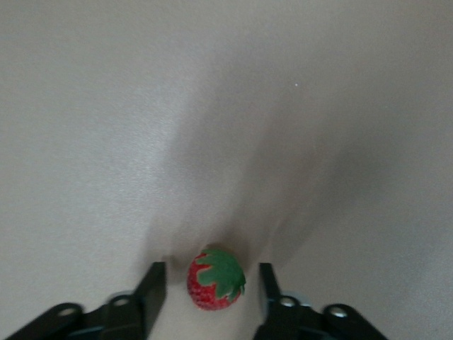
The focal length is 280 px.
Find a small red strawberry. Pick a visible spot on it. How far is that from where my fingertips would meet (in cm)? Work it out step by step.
Where the fingertips would meet: at (211, 276), depth ≈ 16.4 cm
Small red strawberry: at (216, 279), depth ≈ 13.6 cm
Ahead = object depth − fingertip depth = 13.6 − 16.4 = -2.8 cm
Right of the fingertips ≈ 0.4 cm
Down from the fingertips ≈ -0.9 cm
Distance = √(ahead² + right² + down²) = √((-2.8)² + 0.4² + (-0.9)²) = 3.0 cm
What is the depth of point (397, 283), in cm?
15.9
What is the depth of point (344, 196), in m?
0.154
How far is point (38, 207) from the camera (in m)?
0.154
